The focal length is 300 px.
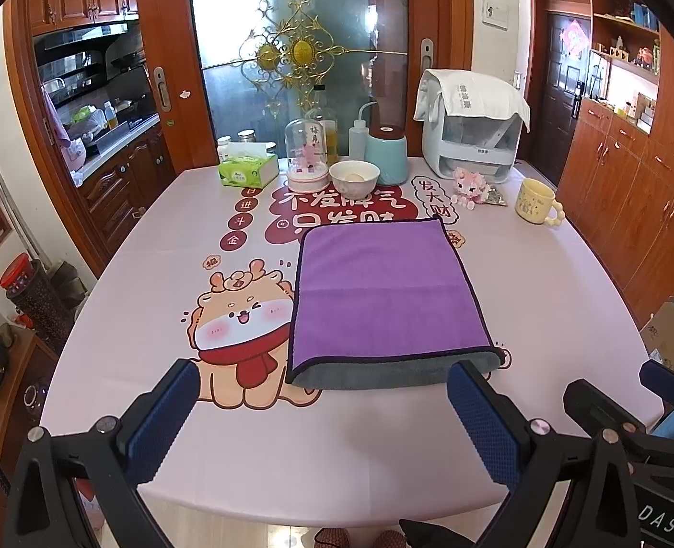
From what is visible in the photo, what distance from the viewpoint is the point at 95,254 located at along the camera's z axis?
1097 mm

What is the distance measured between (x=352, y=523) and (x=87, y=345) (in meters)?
0.502

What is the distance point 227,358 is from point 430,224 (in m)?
0.455

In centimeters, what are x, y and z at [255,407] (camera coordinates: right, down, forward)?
(-9.9, 16.4, 32.8)

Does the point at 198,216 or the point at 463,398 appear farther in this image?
the point at 198,216

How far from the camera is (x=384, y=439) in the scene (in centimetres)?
30.1

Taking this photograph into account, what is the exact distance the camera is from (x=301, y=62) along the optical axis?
0.668 m

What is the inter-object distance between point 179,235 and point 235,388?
1.304 feet

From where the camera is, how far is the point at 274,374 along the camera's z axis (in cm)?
36.2

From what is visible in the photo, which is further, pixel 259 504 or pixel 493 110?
pixel 493 110

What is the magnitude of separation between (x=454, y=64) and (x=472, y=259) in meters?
0.586

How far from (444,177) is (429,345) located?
530mm

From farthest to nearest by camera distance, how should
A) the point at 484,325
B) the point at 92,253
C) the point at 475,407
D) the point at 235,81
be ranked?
1. the point at 92,253
2. the point at 235,81
3. the point at 484,325
4. the point at 475,407

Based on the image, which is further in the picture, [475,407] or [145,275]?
[145,275]

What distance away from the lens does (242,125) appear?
2.601ft

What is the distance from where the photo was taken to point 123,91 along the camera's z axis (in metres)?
1.465

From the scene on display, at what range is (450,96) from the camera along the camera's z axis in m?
0.561

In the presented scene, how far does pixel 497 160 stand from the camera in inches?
26.37

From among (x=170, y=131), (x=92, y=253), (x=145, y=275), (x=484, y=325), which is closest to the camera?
(x=484, y=325)

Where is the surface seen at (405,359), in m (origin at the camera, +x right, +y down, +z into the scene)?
(0.088, 0.108, 0.357)

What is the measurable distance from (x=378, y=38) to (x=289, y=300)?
74.2 cm

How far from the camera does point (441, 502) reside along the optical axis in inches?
9.44

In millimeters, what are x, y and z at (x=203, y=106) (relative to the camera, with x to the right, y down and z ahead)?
(-393, -506, 718)
